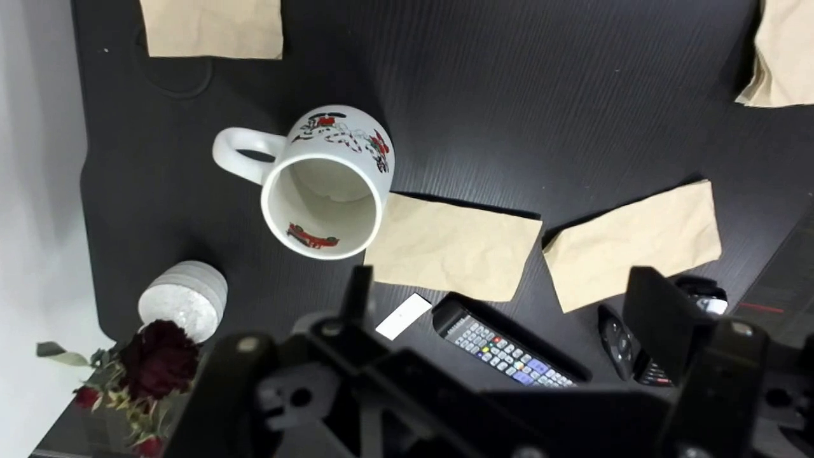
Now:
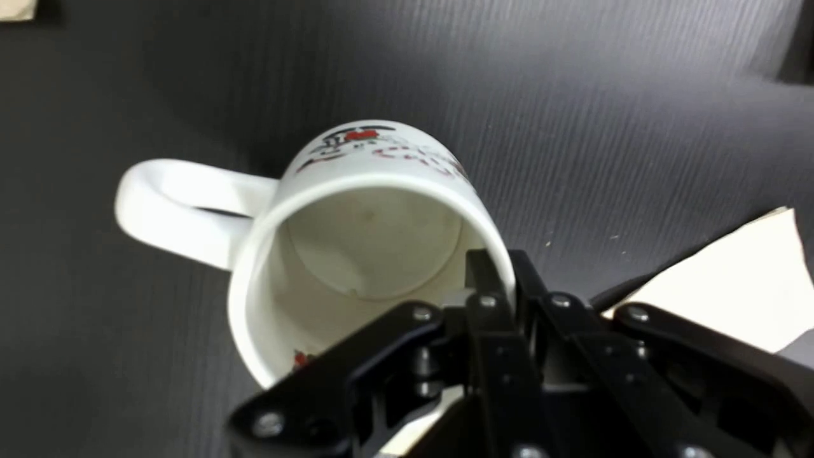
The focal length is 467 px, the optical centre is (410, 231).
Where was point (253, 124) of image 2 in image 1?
[379, 107]
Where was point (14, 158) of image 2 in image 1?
[262, 118]
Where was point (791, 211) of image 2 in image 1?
[709, 183]
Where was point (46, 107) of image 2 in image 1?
[279, 94]
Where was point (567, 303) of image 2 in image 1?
on the gripper
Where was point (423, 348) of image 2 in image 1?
on the gripper
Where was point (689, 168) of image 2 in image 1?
[641, 148]
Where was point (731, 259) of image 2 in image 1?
[665, 206]
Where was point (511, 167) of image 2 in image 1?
[524, 140]
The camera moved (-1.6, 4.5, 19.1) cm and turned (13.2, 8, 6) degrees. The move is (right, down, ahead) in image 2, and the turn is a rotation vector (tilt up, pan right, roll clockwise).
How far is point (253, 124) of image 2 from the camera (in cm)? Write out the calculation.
In image 1: (379, 107)
Lens distortion: small
With the camera's turn undone = (379, 107) rotated by (-13.2, -8, -6) degrees = (307, 223)
Parallax in y = 223 - 124 = 99 px
Pixels from centre = 223 - 231 = -8 px
Depth = (focal length × move down - pixels from centre × move ahead) / parallax = (467 × 4.5 - (-8) × 19.1) / 99 = (2101.5 - (-152.8)) / 99 = 2254.3 / 99 = 22.8 cm
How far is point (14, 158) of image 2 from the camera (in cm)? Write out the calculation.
In image 1: (262, 118)
Lens distortion: small
With the camera's turn undone = (262, 118) rotated by (-13.2, -8, -6) degrees = (185, 244)
Parallax in x = 185 - 14 = 171 px
Pixels from centre = 185 - 410 = -225 px
Depth = (focal length × move right - pixels from centre × move ahead) / parallax = (467 × (-1.6) - (-225) × 19.1) / 171 = (-747.2 - (-4297.5)) / 171 = 3550.3 / 171 = 20.8 cm
